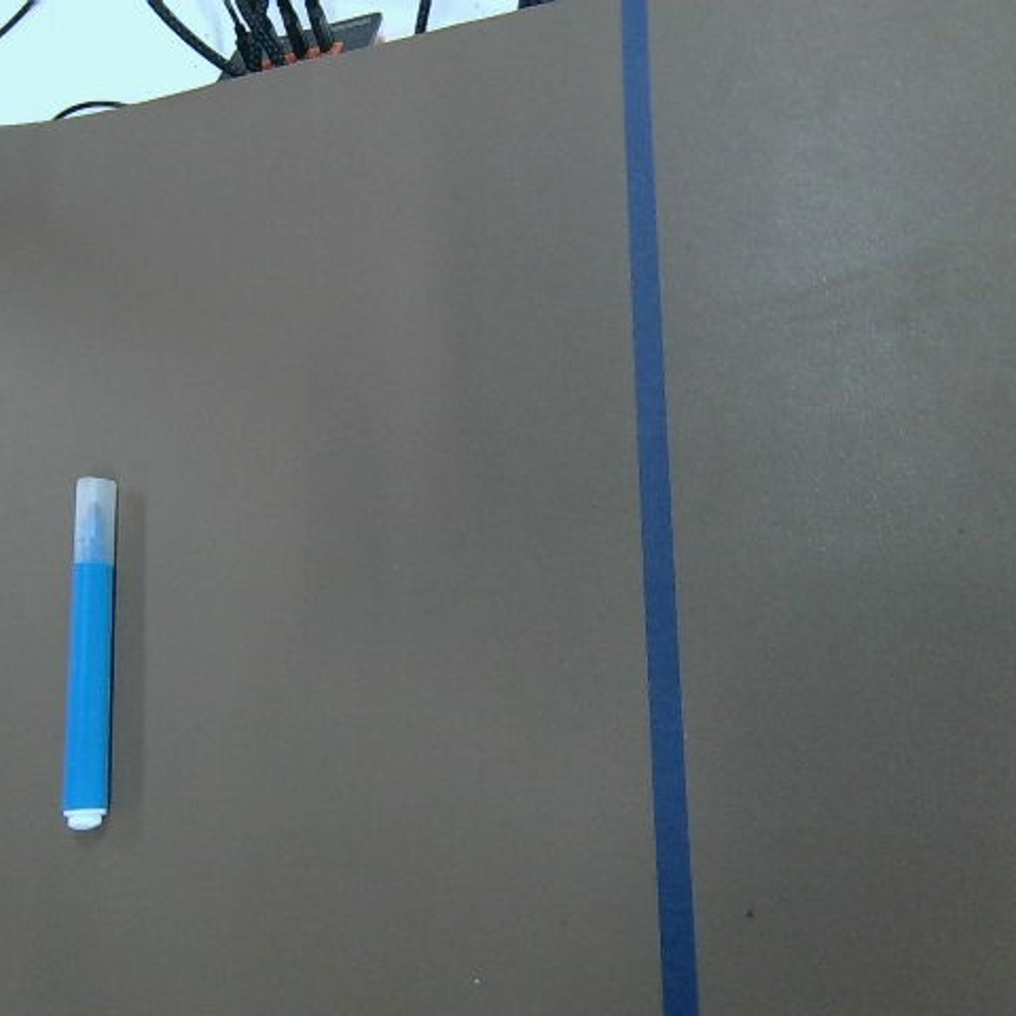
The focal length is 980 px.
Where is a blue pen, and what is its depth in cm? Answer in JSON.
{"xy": [96, 496], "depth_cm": 39.1}
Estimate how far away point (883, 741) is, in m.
0.286
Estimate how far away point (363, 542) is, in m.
0.359
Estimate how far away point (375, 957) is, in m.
0.314
